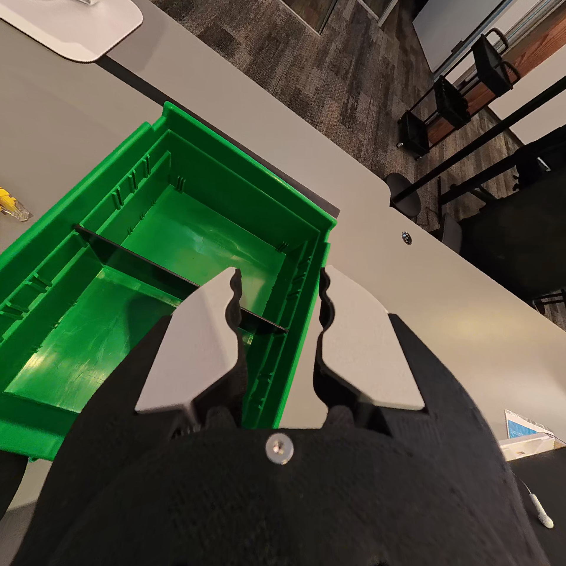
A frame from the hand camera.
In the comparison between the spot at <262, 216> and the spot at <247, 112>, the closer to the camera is the spot at <262, 216>.
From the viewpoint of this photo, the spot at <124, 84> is 32 cm away.
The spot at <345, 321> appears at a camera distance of 9 cm.
